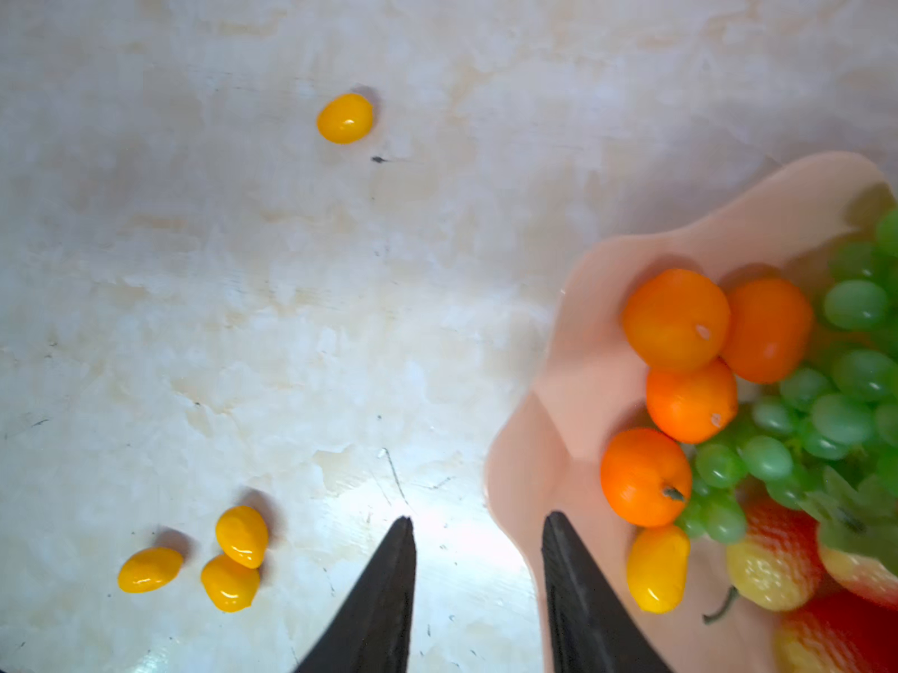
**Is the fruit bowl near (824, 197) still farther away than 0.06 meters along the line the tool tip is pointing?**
Yep

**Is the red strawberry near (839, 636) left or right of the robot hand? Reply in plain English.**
right

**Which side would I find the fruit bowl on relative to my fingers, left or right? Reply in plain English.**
Right.

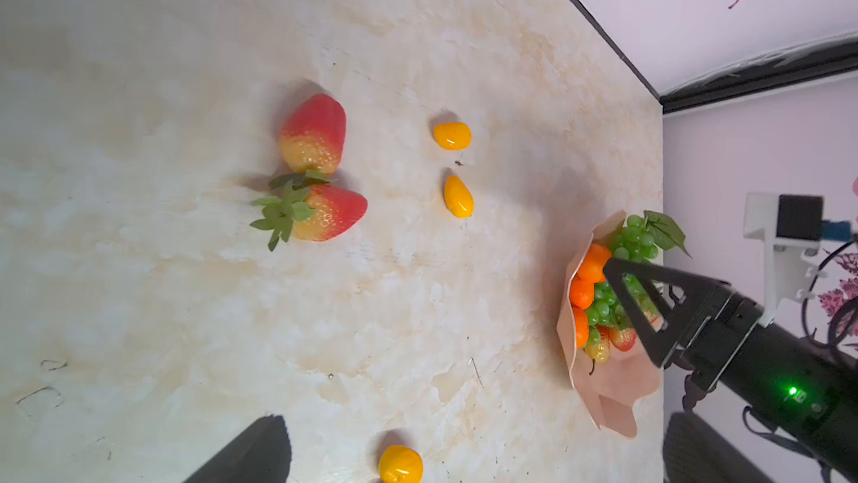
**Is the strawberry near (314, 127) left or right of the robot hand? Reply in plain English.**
left

